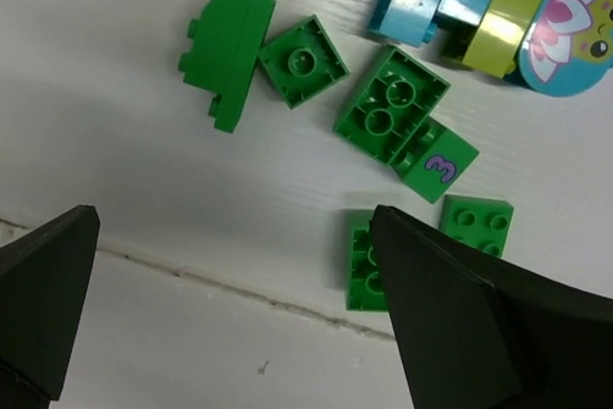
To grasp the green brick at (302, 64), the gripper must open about 3.2 centimetres.
